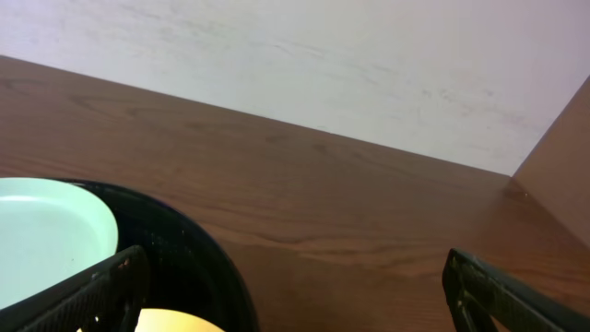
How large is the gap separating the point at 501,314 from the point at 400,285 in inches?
10.98

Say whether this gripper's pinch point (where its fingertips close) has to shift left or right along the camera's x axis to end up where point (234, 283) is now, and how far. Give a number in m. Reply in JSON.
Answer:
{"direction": "left", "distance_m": 0.049}

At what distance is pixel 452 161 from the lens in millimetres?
667

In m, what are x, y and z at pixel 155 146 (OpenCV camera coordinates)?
(-0.197, -0.027, 0.430)

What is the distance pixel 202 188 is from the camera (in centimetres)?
37.8

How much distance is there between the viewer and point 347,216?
404 millimetres

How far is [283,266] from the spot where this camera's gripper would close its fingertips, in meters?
0.224

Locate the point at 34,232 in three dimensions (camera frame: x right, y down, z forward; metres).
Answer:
(-0.225, 0.060, 0.259)

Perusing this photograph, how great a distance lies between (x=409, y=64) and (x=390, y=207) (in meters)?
0.286

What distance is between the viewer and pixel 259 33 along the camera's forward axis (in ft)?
1.744

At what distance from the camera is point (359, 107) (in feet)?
1.974

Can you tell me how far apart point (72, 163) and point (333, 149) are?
40.1 cm

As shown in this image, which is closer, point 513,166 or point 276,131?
point 276,131

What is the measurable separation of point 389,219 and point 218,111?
371 mm

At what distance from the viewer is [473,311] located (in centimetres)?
8.2

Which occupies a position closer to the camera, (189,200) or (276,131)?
(189,200)

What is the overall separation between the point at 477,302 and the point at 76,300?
9.8 centimetres

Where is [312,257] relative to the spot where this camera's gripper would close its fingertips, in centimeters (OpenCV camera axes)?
(2.2, 6.7, 23.2)

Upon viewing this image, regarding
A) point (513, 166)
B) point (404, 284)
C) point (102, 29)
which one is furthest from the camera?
point (513, 166)

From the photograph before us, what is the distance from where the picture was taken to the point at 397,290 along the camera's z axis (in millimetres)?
316

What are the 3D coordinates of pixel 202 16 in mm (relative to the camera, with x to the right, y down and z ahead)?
(-156, -257, 515)

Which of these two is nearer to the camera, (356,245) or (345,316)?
(345,316)

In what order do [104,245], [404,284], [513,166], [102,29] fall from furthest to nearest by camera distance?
[513,166] > [102,29] > [404,284] > [104,245]

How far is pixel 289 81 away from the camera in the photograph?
575 millimetres

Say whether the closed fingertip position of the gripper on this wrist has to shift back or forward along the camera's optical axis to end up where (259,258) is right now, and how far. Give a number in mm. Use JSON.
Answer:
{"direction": "forward", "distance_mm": 214}

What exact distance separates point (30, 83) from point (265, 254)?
1.630 feet

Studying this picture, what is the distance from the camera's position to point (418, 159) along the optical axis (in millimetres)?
632
